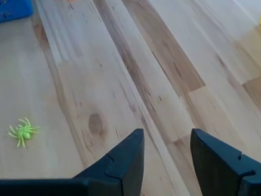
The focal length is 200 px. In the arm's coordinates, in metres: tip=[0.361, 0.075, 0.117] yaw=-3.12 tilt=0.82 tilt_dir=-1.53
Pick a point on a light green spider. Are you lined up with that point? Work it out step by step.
Light green spider: at (24, 133)
Spot straight below the gripper: (162, 170)
Gap right in the image ≈ -0.163 m
Gap up in the image ≈ 0.040 m
Image right, in the arm's axes = (cos(yaw), sin(yaw)) = (cos(-3.12), sin(-3.12)) = (-1.000, -0.022)
Image up, in the arm's axes = (-sin(yaw), cos(yaw)) = (0.022, -1.000)
Move = gap right · image right + gap up · image up = -0.163 · (-1.000, -0.022) + 0.040 · (0.022, -1.000) = (0.164, -0.036) m
New position = tip + move = (0.361, 0.075) + (0.164, -0.036) = (0.525, 0.039) m
Distance to move = √(0.164² + (-0.036)²) = 0.168 m
Lined up (within 0.02 m)? 0.168 ≥ 0.02, so no
